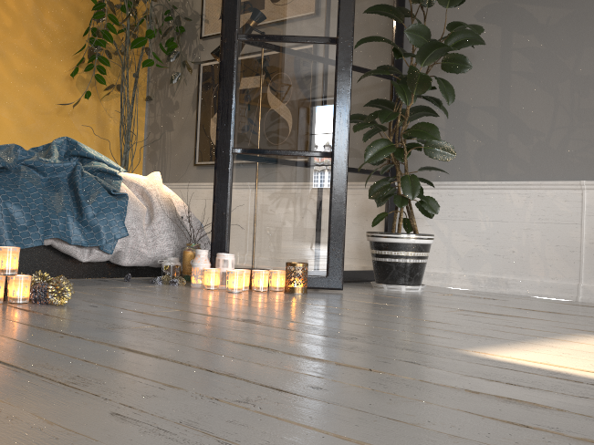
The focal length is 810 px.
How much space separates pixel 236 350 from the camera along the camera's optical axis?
6.62ft

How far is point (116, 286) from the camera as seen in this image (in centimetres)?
364

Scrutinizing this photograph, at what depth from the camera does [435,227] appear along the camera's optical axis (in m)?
4.66

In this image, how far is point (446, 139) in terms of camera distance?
182 inches

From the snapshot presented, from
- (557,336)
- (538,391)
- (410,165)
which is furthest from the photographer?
(410,165)

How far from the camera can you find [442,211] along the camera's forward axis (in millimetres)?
4629

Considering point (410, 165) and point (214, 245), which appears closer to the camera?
point (214, 245)

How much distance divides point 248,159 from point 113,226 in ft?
2.37

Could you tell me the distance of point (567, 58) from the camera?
4116 mm

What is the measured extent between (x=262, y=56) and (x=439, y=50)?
0.85m

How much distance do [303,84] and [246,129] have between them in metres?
0.35

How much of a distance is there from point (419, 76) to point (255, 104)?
790mm

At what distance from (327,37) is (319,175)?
2.19ft

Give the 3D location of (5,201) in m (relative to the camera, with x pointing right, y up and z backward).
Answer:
(-1.28, 0.09, -3.55)

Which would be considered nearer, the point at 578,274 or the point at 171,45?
the point at 578,274

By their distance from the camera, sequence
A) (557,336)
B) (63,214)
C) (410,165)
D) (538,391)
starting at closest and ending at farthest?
1. (538,391)
2. (557,336)
3. (63,214)
4. (410,165)

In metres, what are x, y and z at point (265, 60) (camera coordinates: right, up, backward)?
(-0.15, 0.78, -3.89)

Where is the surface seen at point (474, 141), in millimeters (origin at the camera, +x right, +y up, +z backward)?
(986, 451, -4496)

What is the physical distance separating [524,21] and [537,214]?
3.41ft

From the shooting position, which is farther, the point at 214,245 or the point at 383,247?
the point at 383,247

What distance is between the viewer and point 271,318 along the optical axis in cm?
272

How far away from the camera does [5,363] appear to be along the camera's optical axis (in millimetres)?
1716

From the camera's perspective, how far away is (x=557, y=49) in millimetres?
4158
